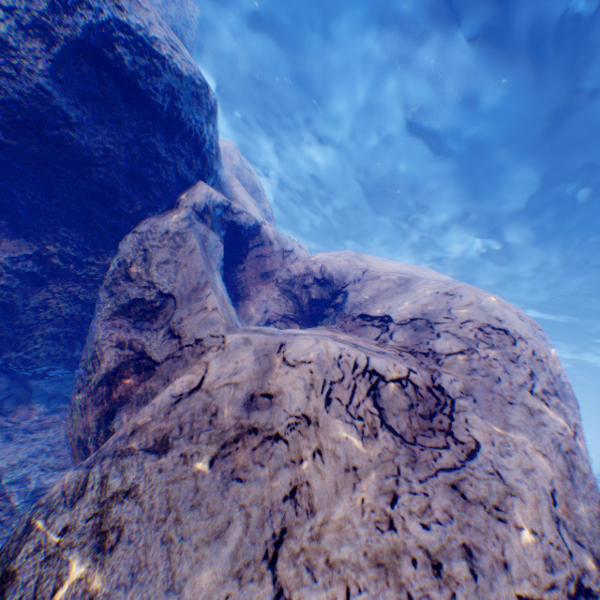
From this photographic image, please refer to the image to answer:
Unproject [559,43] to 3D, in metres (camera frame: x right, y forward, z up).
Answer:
(5.89, 6.82, 5.83)

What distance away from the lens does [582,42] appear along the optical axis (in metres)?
6.64

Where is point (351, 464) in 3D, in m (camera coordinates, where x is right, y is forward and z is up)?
(0.41, 2.39, -1.31)

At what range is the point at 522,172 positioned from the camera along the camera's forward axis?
1017 cm

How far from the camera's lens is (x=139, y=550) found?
181cm

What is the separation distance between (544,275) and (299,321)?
49.7 ft

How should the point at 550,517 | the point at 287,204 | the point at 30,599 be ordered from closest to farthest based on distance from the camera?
1. the point at 30,599
2. the point at 550,517
3. the point at 287,204

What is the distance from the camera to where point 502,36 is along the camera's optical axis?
23.4 feet

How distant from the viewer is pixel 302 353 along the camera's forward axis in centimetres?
273

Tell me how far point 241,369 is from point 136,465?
1.04 meters

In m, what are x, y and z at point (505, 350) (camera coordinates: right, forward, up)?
(2.33, 3.40, -0.57)

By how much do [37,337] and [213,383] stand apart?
11.9ft

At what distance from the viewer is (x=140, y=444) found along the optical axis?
90.6 inches

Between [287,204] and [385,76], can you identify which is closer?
[385,76]

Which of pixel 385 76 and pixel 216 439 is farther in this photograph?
pixel 385 76

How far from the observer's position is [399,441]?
8.61 ft

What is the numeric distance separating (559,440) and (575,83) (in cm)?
921

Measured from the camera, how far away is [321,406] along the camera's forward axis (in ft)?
8.22

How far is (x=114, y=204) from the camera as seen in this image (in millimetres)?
4273

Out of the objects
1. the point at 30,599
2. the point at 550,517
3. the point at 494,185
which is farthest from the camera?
the point at 494,185

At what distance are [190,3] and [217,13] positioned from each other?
227cm

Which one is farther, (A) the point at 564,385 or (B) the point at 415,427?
(A) the point at 564,385

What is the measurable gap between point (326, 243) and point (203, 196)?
728 inches
